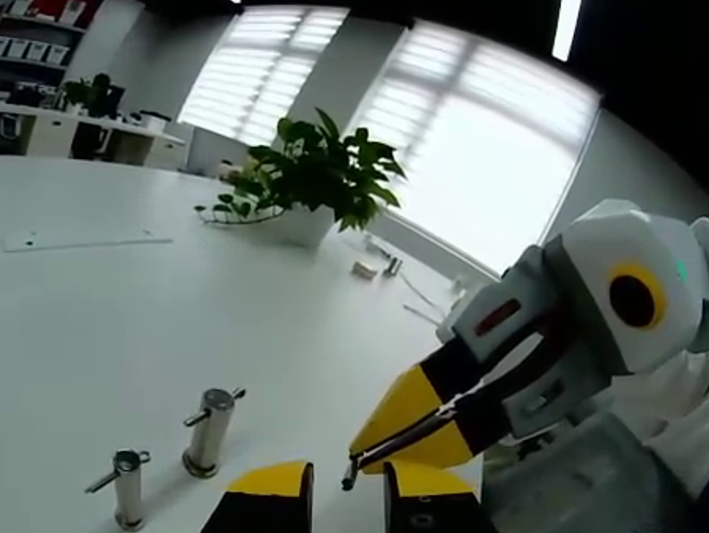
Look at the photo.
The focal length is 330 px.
the depth at the point at (464, 459)?
A. 1.5 cm
B. 12.2 cm
C. 3.0 cm
D. 6.0 cm
B
Who's farther from the camera here, the point at (331, 152) or the point at (445, 65)?
A. the point at (331, 152)
B. the point at (445, 65)
B
Which one is closer up, the point at (449, 497) or the point at (89, 409)?
A. the point at (89, 409)
B. the point at (449, 497)
B
